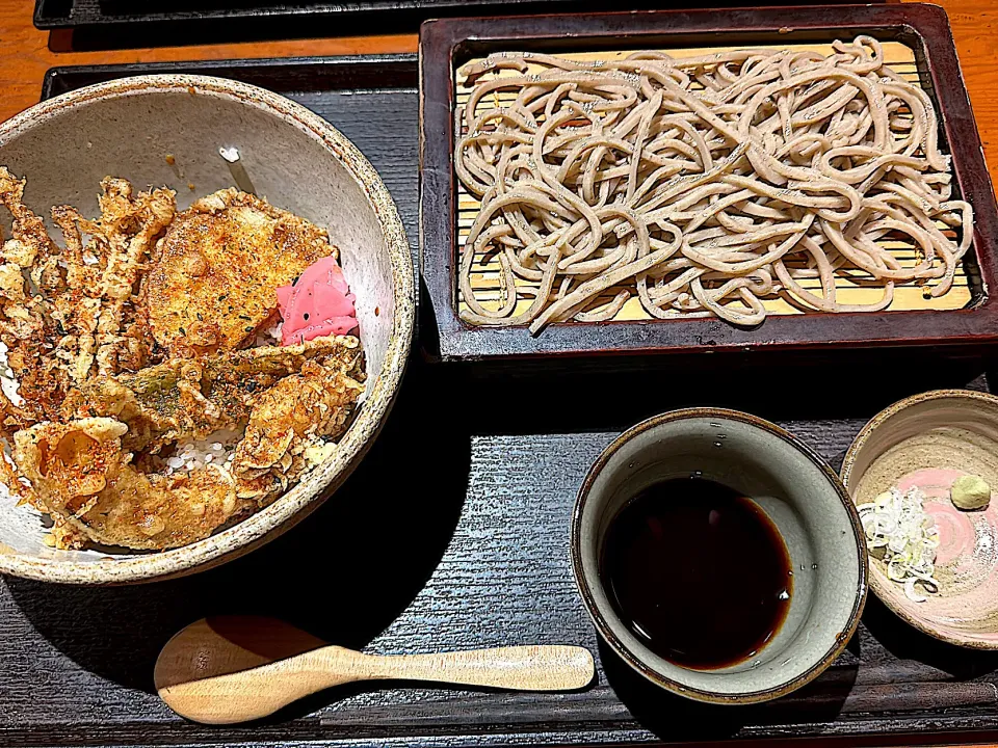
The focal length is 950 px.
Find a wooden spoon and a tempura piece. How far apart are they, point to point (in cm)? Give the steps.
Wooden spoon: at (310, 666), depth ≈ 34.1 cm
Tempura piece: at (202, 390), depth ≈ 34.8 cm
Difference in the image plane ≈ 10.8 cm
Depth difference = 34.8 − 34.1 = 0.7 cm
Straight-line distance = √(difference in the image plane² + depth difference²) = √(10.8² + 0.7²) = 10.8 cm
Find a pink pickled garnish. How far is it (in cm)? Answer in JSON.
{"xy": [316, 303], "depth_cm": 36.4}
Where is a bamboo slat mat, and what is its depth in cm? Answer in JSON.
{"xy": [632, 308], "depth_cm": 37.5}
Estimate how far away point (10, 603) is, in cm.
36.0
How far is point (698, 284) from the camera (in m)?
0.374
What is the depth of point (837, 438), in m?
0.383
